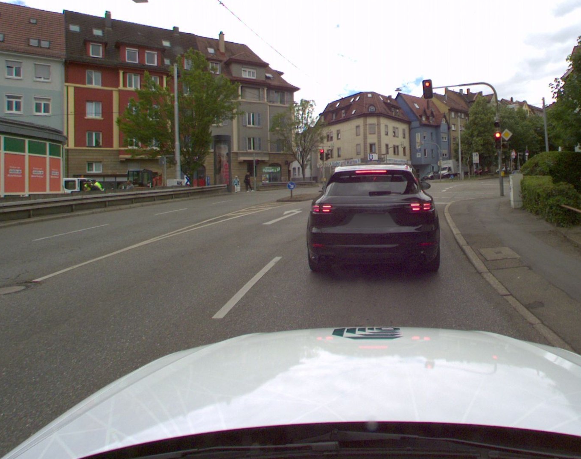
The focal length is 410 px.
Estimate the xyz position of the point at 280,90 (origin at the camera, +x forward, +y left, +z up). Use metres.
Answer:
(56.77, 1.11, 19.13)

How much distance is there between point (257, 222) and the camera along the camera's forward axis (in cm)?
1276

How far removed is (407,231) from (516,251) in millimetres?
2311

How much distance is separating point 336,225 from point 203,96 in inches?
967

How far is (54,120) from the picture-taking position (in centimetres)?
4581

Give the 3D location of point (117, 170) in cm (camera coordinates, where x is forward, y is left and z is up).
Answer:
(4886, 1835, 671)

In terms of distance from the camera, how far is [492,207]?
12596 millimetres

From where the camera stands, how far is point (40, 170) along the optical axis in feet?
64.0

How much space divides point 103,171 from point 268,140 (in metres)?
18.3

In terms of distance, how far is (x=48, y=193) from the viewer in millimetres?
20000

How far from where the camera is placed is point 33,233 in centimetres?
1267

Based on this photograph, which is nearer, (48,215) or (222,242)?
(222,242)

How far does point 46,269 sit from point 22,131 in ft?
42.4

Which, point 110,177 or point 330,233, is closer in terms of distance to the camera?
point 330,233

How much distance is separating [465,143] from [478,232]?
58.7 meters

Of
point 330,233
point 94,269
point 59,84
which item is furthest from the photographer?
point 59,84

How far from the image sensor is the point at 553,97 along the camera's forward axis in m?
14.0

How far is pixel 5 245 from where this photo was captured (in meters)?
10.8

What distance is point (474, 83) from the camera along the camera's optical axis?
61.1 feet

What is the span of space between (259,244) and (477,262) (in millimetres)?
4523

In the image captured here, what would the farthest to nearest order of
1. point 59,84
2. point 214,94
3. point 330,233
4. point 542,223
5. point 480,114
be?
point 480,114 > point 59,84 > point 214,94 > point 542,223 > point 330,233

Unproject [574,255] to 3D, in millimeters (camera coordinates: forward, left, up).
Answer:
(5868, -4401, -431)

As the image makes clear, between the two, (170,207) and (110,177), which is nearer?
(170,207)
